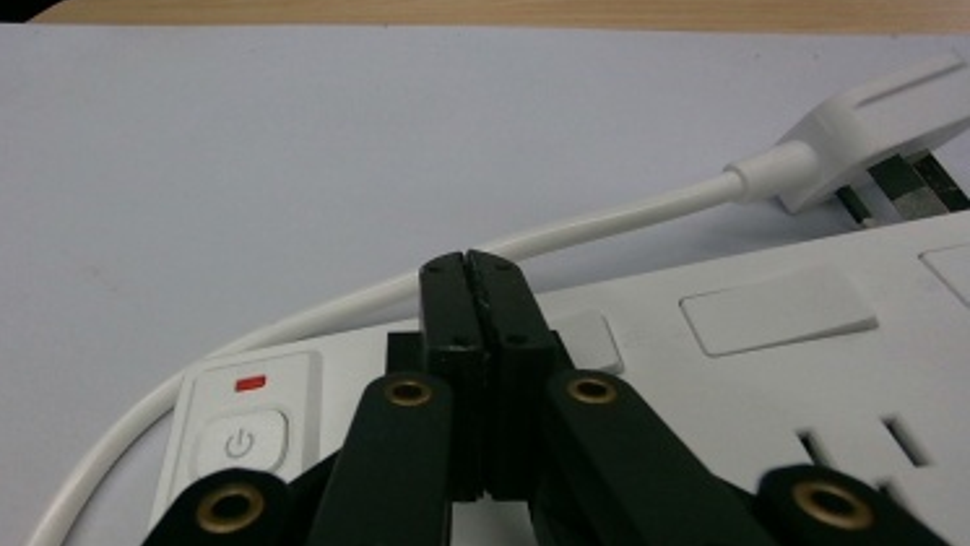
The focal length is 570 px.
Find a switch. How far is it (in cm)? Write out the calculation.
Pixel: (799, 308)
Edges: (693, 325), (859, 294)
Span in pixels = √((859 - 693)² + (325 - 294)²) = 169 px
Actual span ≈ 2.9 cm
Distance = focal length × actual span / span in pixels = 570 × 2.9 / 169 = 9.8 cm
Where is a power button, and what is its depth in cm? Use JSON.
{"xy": [245, 440], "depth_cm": 10.8}
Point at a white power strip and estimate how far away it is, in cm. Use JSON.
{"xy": [791, 349], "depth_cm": 9.8}
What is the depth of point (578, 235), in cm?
13.5
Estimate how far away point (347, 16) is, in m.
0.348
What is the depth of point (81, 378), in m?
0.165
